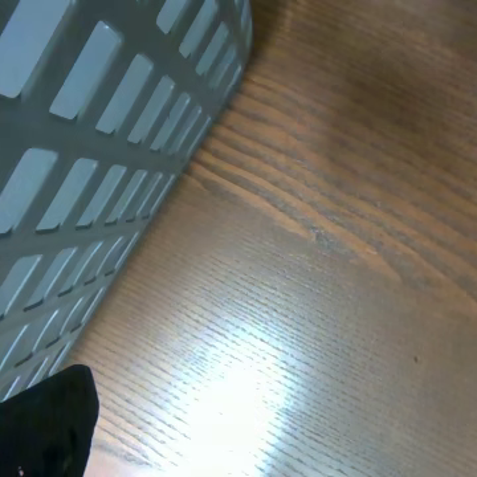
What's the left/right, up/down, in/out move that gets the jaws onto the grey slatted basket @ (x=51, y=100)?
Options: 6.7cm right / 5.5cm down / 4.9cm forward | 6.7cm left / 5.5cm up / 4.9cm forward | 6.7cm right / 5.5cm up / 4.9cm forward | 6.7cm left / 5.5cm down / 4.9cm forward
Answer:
6.7cm left / 5.5cm up / 4.9cm forward
